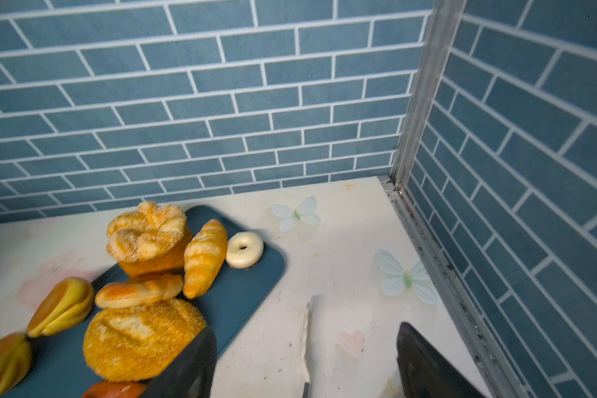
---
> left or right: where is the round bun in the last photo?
left
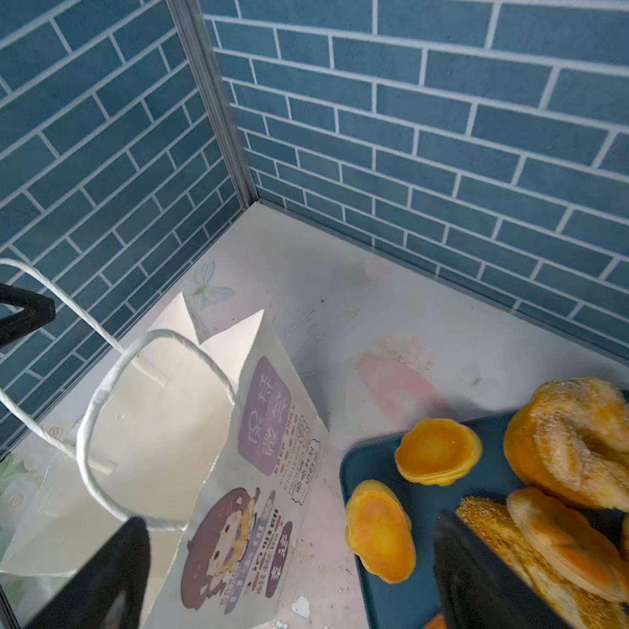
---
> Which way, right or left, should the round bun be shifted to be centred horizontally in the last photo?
left
